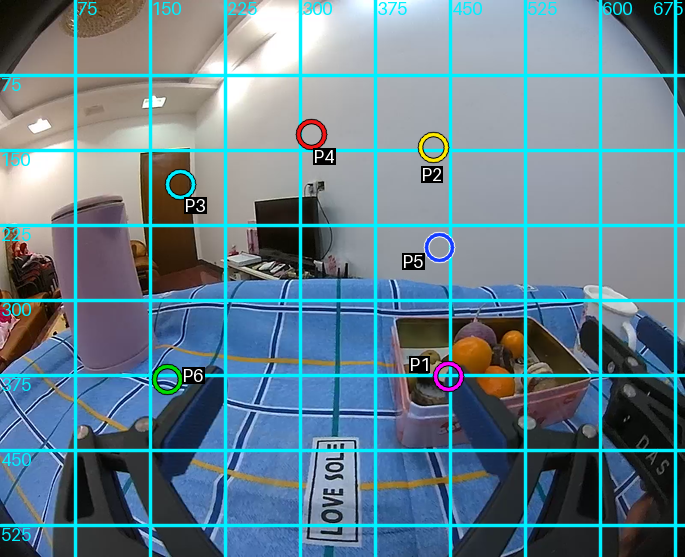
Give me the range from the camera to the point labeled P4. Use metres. 1.69
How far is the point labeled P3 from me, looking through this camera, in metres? 3.49
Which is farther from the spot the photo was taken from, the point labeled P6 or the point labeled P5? point labeled P5
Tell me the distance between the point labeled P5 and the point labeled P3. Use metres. 4.09
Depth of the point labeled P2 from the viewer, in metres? 1.14
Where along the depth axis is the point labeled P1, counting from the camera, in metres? 0.10
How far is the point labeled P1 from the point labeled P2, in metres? 1.39
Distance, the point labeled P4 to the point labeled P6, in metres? 1.92
